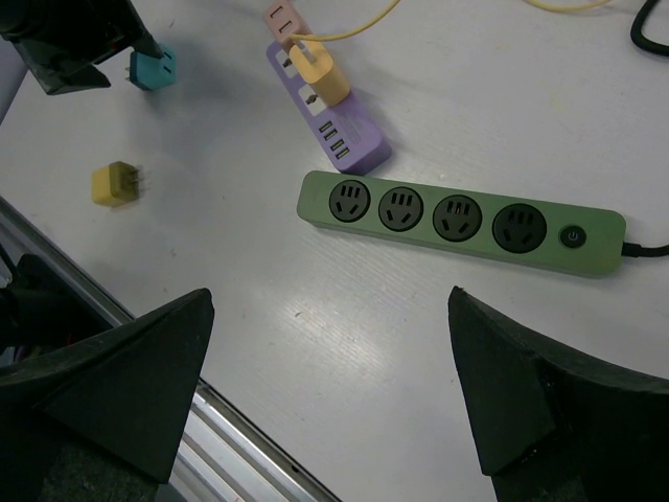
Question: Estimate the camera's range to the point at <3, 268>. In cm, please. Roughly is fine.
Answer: 53

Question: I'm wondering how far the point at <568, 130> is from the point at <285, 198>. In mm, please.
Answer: 251

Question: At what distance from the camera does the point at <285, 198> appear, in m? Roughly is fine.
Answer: 0.40

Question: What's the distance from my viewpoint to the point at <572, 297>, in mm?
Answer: 304

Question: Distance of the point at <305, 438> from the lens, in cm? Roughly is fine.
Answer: 36

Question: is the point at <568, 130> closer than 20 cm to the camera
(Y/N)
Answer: N.

